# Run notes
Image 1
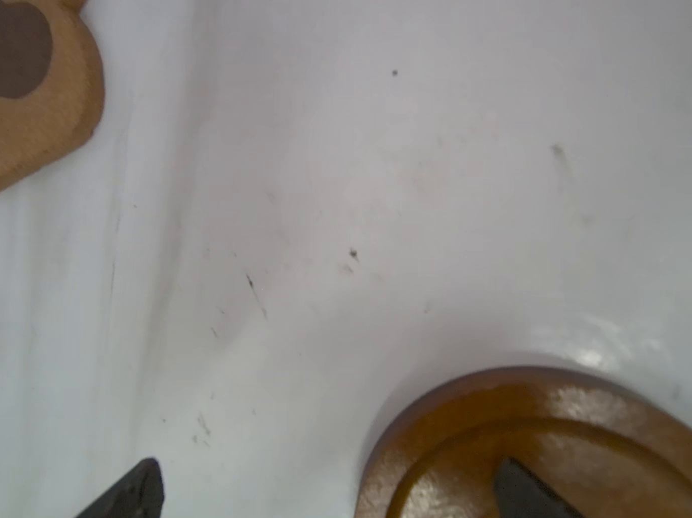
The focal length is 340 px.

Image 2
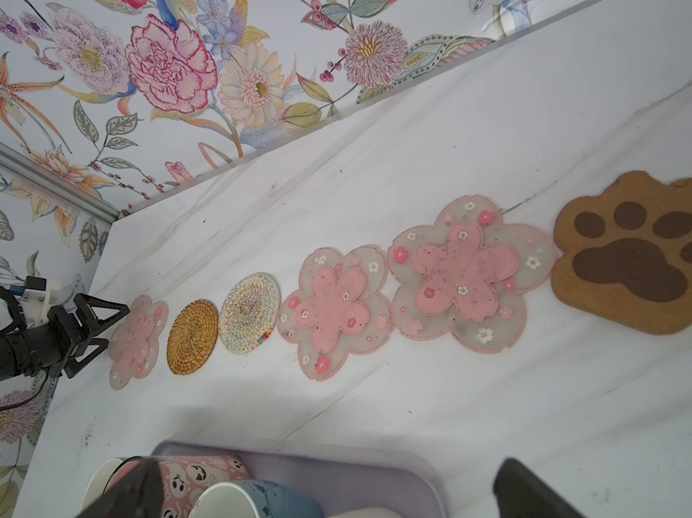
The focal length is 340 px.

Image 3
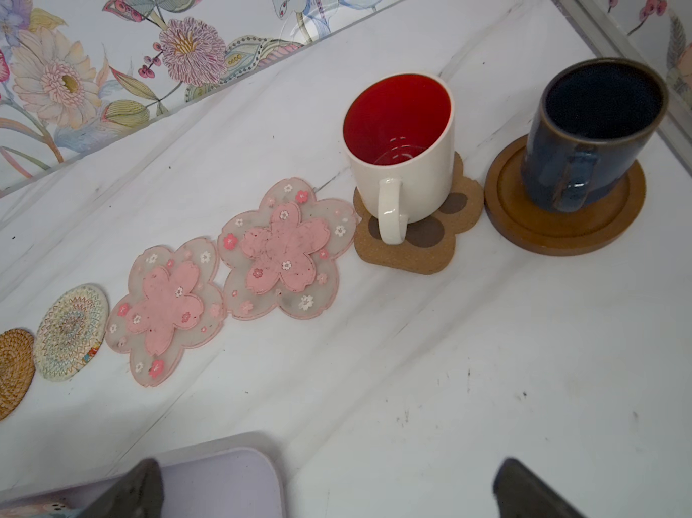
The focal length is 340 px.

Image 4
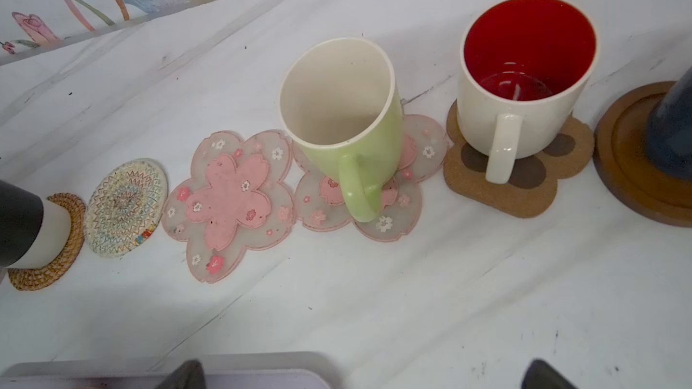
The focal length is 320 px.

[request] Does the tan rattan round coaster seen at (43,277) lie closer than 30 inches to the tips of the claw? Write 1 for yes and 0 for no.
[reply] 1
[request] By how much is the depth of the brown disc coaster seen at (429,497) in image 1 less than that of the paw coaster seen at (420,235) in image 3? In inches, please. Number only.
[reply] 7.7
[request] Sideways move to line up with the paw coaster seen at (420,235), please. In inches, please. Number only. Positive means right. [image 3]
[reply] +3.4
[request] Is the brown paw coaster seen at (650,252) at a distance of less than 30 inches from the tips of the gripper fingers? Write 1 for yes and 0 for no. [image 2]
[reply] 1
